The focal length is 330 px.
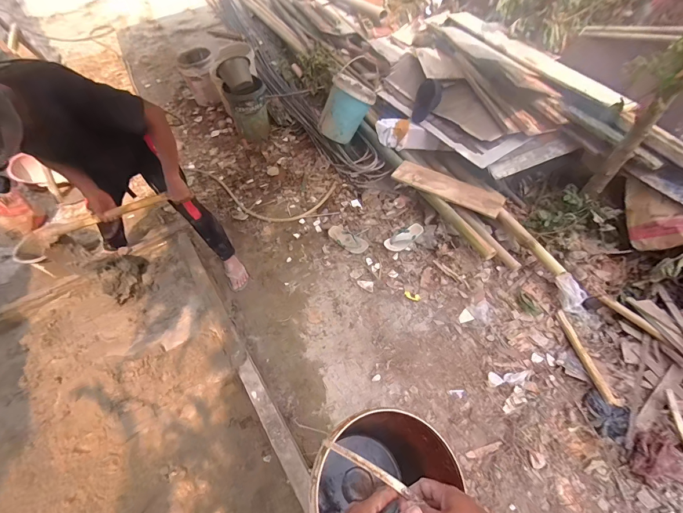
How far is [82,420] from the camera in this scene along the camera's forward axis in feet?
4.630

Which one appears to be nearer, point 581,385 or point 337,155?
point 581,385

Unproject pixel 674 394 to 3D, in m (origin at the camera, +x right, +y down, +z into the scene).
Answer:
(1.320, 0.546, 1.290)

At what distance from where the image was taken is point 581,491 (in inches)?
47.04

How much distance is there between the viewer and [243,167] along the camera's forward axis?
2351 millimetres

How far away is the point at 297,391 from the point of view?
1459 mm

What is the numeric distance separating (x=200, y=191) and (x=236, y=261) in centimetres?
75.8

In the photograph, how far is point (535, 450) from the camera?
1266mm

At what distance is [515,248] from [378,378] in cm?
100.0

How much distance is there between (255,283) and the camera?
5.905 ft

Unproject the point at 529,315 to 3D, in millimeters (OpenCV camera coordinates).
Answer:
(896, 284, 1555)

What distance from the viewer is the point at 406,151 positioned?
2080 millimetres

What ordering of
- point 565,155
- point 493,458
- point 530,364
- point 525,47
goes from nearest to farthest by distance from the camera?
point 493,458 → point 530,364 → point 565,155 → point 525,47

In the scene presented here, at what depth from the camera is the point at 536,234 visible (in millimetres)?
1725

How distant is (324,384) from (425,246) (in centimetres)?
91.4

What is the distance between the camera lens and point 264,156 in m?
2.420

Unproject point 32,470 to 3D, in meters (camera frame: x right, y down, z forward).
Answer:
(-1.220, 0.847, 1.287)

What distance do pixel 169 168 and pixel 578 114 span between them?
6.300 feet

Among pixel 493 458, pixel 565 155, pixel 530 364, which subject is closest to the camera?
pixel 493 458

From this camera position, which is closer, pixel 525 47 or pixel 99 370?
pixel 99 370

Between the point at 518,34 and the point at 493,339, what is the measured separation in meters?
1.694

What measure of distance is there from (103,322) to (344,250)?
4.174ft
